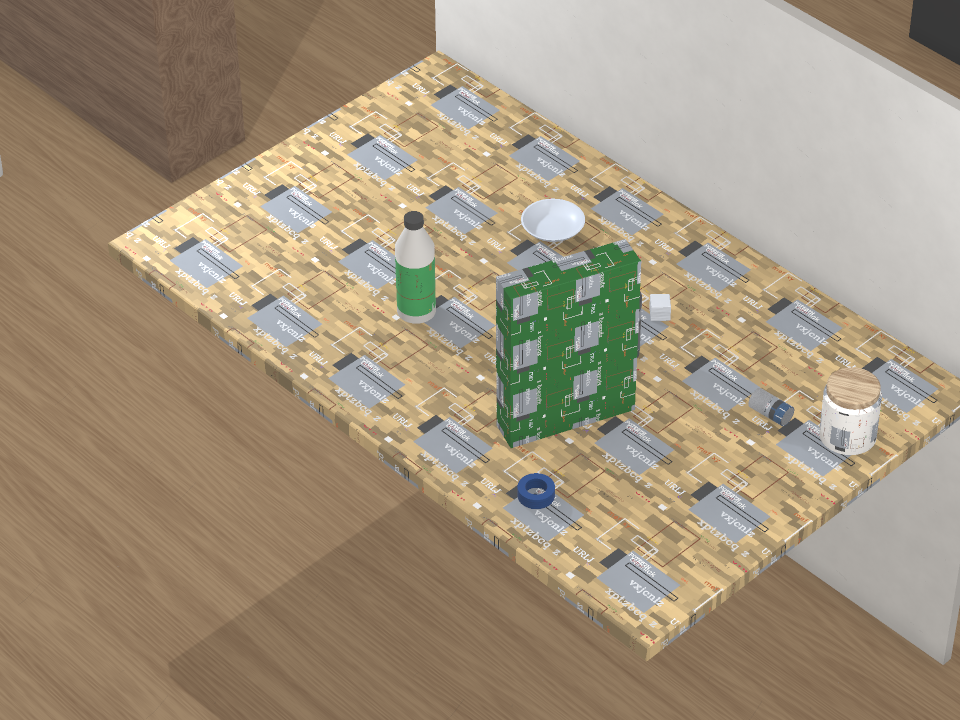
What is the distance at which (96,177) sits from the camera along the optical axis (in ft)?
18.191

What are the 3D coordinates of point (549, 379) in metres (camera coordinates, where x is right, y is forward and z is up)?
(0.101, 4.039, -0.028)

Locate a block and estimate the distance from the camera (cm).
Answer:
[660, 307], 428.2 cm

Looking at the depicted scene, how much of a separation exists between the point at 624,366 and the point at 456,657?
0.770m

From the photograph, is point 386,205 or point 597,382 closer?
point 597,382

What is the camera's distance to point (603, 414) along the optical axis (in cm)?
413.7

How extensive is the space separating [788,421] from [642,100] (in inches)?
24.86

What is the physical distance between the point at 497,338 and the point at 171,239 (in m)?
0.699

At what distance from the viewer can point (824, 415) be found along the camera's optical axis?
4.064 meters

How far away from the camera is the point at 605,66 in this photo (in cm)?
448.5

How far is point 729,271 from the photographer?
14.385 ft

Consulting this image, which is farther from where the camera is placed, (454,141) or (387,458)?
(454,141)

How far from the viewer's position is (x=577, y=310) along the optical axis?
13.020 ft

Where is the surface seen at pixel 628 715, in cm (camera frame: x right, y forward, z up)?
(24.2, 453.7, -57.9)

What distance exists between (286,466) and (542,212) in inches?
30.64

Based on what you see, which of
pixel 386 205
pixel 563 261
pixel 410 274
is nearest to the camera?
pixel 563 261

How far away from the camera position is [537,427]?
4.096m

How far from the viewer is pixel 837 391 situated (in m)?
4.030
